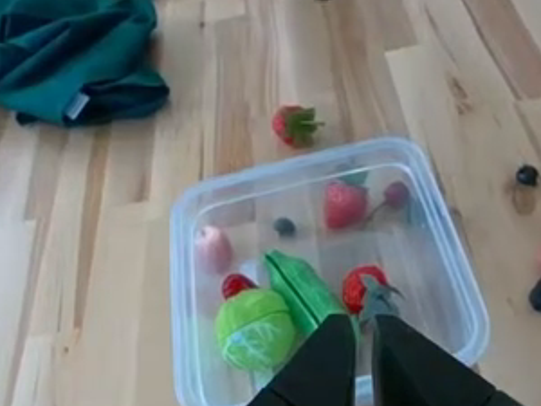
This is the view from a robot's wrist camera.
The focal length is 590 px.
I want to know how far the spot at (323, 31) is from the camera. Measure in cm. 62.1cm.
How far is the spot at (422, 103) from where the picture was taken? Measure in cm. 51.6cm.
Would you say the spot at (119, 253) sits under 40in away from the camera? Yes.
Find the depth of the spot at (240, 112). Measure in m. 0.565m.
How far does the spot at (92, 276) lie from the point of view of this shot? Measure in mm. 473mm.
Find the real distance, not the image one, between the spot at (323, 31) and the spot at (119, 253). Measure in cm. 31.5cm.
